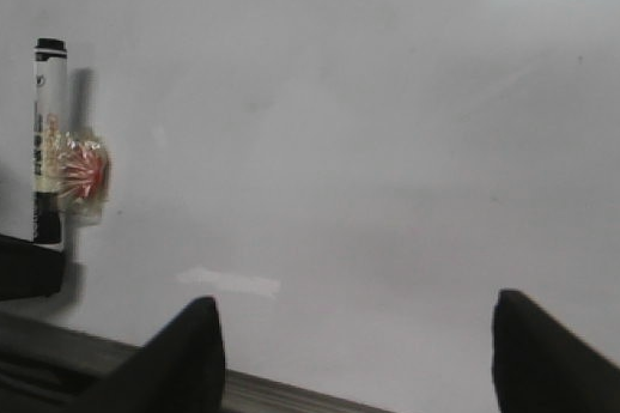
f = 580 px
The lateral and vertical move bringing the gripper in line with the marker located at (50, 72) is 0.160 meters left and 0.013 meters up.
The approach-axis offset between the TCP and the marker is 0.213 meters.
